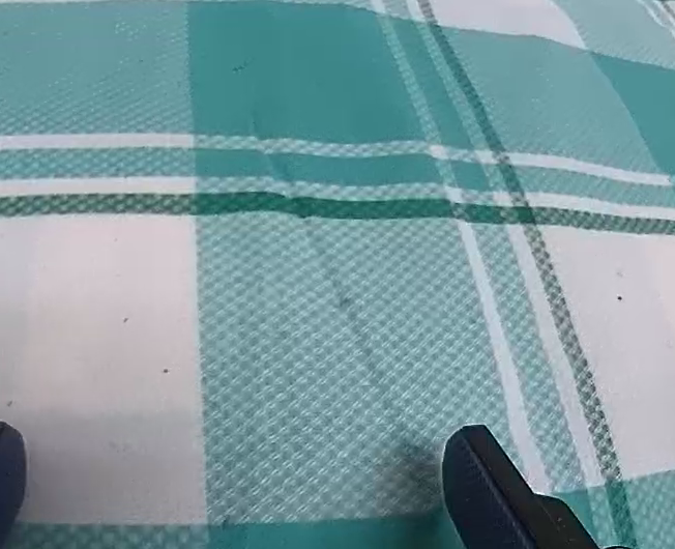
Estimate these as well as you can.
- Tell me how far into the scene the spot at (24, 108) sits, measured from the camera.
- 16.4 cm
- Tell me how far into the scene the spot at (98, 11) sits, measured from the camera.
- 19.6 cm
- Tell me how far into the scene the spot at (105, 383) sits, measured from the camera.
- 12.5 cm
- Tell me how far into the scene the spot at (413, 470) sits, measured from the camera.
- 13.0 cm
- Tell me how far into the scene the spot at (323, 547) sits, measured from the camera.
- 11.6 cm
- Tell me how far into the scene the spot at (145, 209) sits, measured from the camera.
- 15.2 cm
